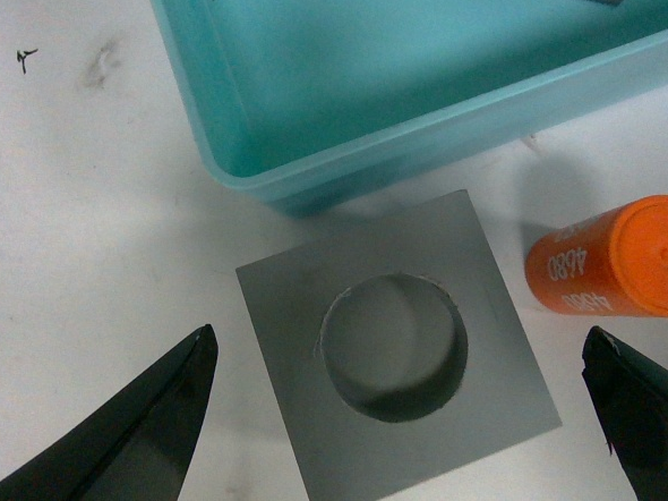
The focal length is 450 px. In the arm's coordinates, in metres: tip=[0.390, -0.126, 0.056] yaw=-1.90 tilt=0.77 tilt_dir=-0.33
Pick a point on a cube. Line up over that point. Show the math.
Cube: at (395, 349)
Where the gripper would land: (370, 339)
Gap right in the picture ≈ 0.009 m
Gap up in the picture ≈ -0.003 m
Picture right, in the arm's axes = (cos(yaw), sin(yaw)) = (cos(-1.90), sin(-1.90)) = (-0.323, -0.946)
Picture up, in the arm's axes = (-sin(yaw), cos(yaw)) = (0.946, -0.323)
Move = gap right · picture right + gap up · picture up = 0.009 · (-0.323, -0.946) + (-0.003) · (0.946, -0.323) = (-0.006, -0.008) m
Goal = tip + move = (0.390, -0.126) + (-0.006, -0.008) = (0.384, -0.134) m
Distance to move = √((-0.006)² + (-0.008)²) = 0.010 m
Lined up to begin with (within 0.02 m)? 0.010 < 0.02, so yes
